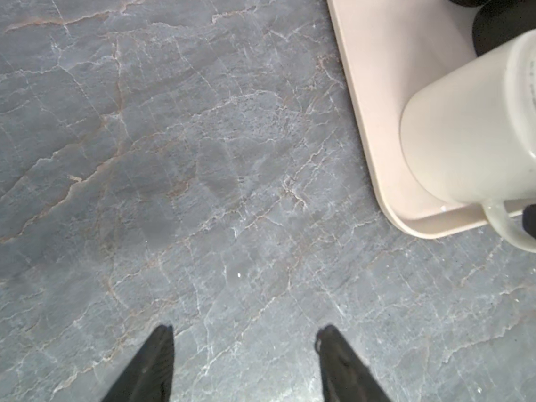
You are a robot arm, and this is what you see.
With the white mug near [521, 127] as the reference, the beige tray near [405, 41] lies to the left in the picture.
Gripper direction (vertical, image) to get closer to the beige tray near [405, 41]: up.
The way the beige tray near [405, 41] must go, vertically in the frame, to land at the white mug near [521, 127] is down.
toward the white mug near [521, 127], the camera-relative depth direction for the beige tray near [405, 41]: closer
